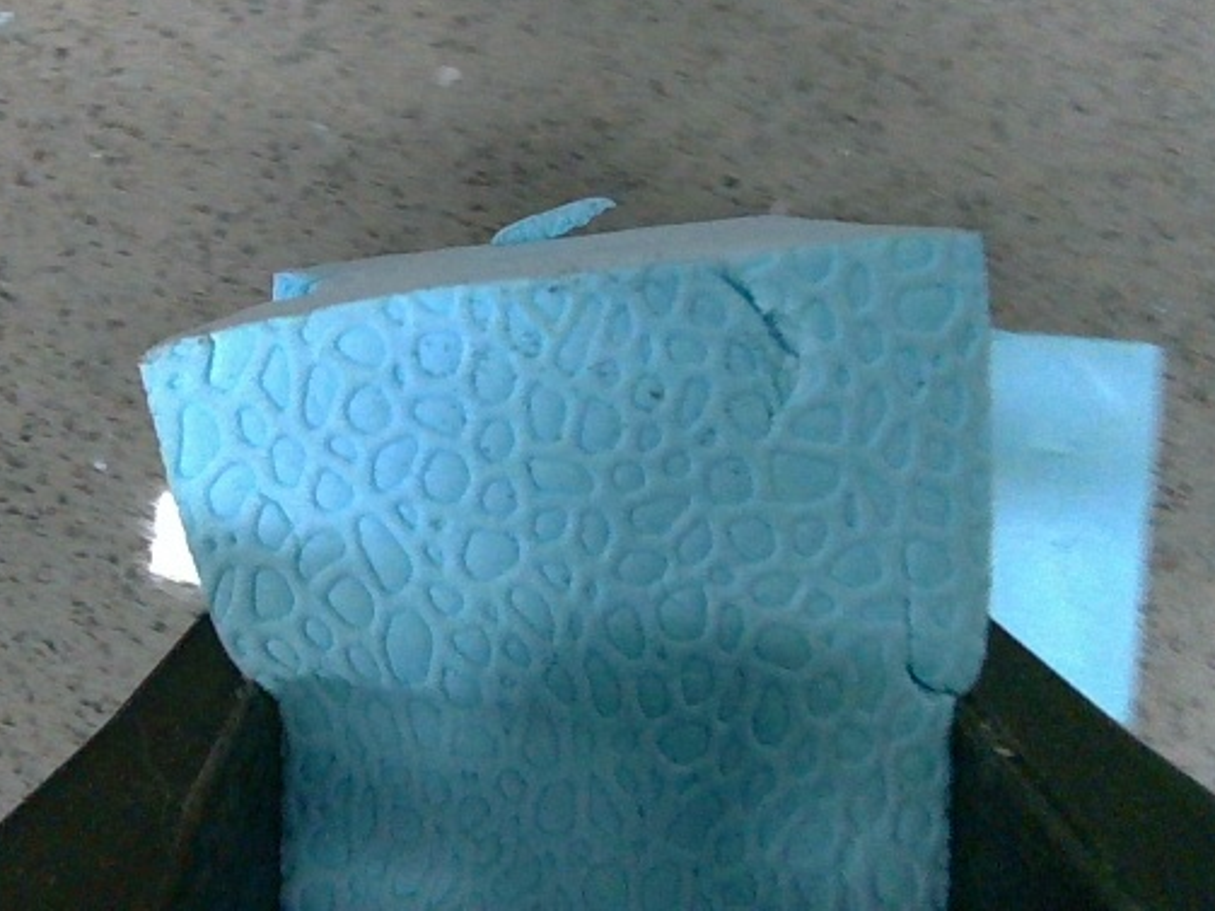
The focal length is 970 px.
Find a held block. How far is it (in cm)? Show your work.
Location: (602, 576)
Opposite edges: (196, 565), (989, 565)
Size in pixels = 989 - 196 = 793 px
Real size ~ 5.8 cm
Distance = focal length * real size / size in pixels = 970 * 5.8 / 793 = 7.1 cm
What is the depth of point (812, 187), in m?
0.20
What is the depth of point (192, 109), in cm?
19.7
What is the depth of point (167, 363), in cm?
7.0
